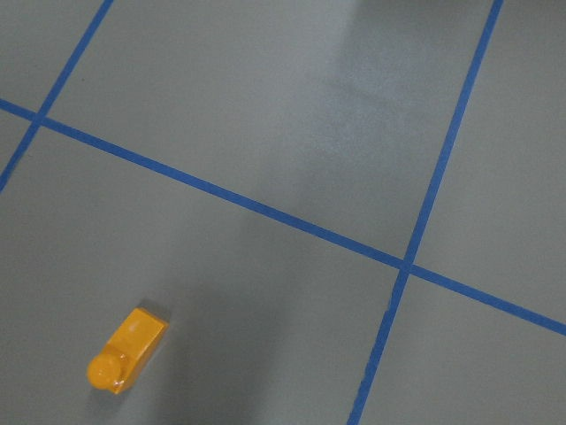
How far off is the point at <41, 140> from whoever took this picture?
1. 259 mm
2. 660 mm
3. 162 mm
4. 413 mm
4
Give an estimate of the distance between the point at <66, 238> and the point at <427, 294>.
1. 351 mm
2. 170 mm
1
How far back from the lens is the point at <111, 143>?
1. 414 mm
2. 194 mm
1
